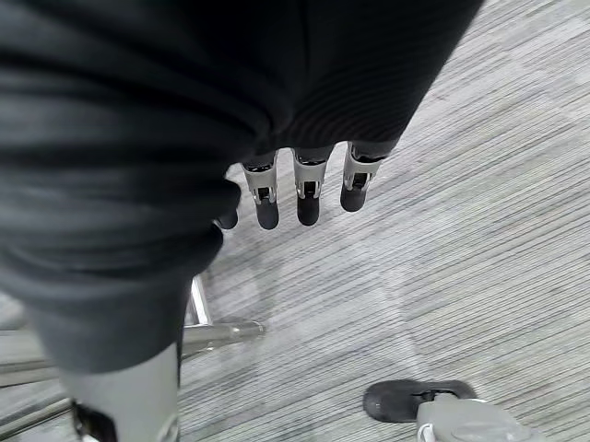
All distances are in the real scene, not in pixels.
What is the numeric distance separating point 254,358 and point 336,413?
0.648 ft

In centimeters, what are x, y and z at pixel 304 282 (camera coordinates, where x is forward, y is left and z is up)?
(62.6, -5.2, -10.3)

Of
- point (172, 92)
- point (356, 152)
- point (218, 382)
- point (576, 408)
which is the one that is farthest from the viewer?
point (218, 382)

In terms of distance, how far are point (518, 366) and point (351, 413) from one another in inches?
12.17

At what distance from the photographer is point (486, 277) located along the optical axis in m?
0.534

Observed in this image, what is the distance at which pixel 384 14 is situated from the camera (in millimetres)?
48

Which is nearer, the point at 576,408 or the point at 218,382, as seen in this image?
the point at 576,408

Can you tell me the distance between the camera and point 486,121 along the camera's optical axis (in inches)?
22.31

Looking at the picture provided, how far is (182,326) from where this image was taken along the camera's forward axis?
7.6cm

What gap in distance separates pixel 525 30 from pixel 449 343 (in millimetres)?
632

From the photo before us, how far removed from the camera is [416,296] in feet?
1.844

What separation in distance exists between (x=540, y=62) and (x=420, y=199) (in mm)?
346

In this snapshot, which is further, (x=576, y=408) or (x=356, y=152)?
(x=576, y=408)

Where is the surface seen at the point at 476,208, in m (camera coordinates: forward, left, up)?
(0.552, -0.370, 0.050)

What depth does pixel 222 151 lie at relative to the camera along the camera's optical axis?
0.198 ft

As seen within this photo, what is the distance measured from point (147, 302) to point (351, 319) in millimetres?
578

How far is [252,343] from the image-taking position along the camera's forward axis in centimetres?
64.5

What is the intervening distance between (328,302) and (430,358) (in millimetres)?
211

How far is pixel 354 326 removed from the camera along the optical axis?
1.925ft

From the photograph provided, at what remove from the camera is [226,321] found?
67.0 cm

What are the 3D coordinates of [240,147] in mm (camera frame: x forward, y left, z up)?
(64, 9, 19)

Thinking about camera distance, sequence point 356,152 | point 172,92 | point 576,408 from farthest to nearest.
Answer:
point 576,408, point 356,152, point 172,92

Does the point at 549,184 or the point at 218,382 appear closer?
the point at 549,184
